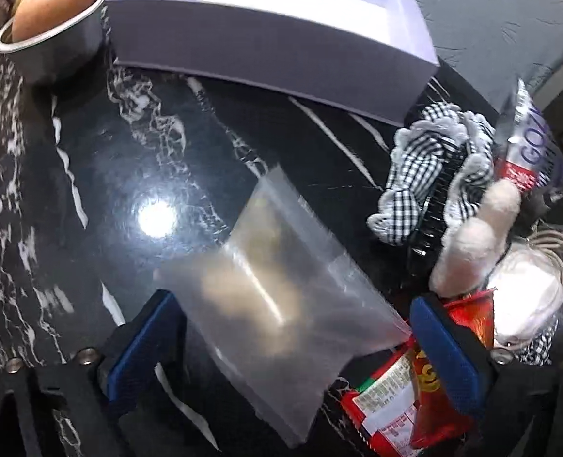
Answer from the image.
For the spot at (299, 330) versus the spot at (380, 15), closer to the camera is the spot at (299, 330).
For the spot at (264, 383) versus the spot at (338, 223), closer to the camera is the spot at (264, 383).
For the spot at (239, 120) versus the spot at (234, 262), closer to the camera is the spot at (234, 262).
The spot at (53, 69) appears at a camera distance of 15 centimetres.
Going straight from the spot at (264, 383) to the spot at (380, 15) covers 36 centimetres.
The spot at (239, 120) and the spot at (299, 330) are 13 centimetres apart.
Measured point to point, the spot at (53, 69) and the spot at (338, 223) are 23 centimetres apart.
